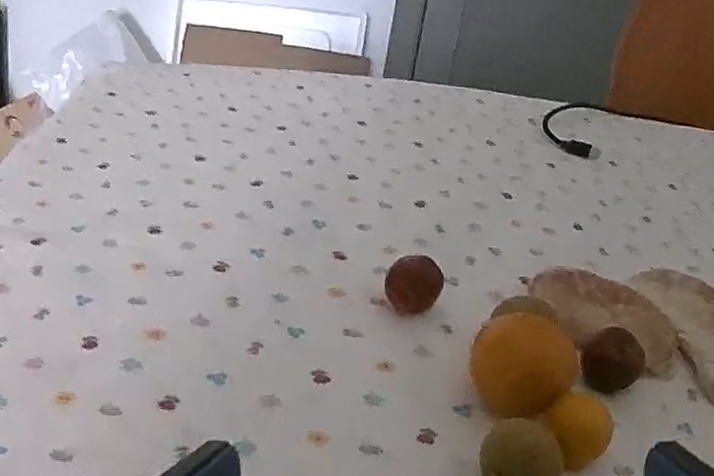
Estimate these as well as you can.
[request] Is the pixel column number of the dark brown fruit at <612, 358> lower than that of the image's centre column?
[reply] no
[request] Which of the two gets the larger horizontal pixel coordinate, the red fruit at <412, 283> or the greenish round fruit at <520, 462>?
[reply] the greenish round fruit
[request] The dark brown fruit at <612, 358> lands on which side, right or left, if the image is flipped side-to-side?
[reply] left
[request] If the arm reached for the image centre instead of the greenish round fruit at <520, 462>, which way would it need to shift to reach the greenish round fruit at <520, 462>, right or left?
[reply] right
